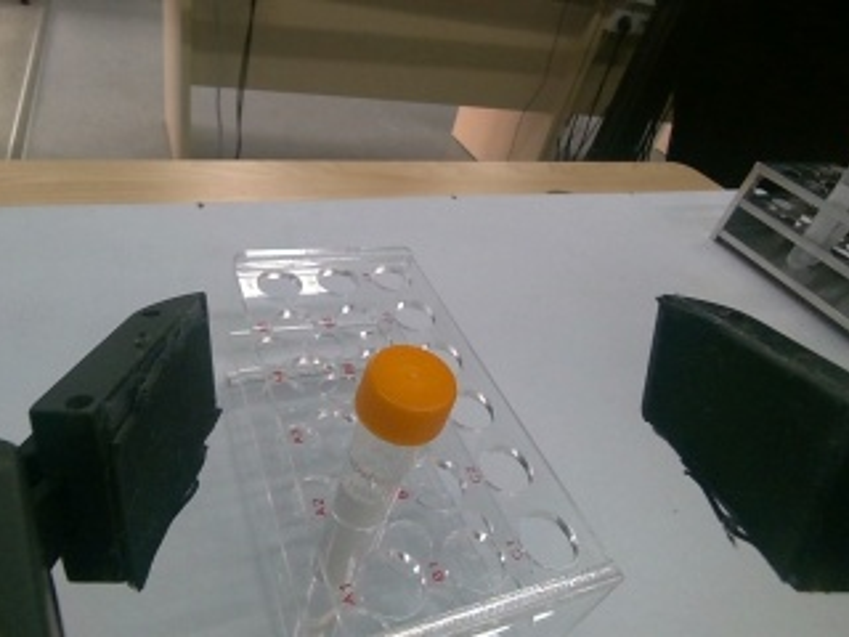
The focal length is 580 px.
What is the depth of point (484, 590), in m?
0.15
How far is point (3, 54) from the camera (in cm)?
222.2
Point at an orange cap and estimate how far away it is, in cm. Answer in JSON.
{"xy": [407, 386], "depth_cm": 12.3}
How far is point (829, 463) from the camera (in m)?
0.07
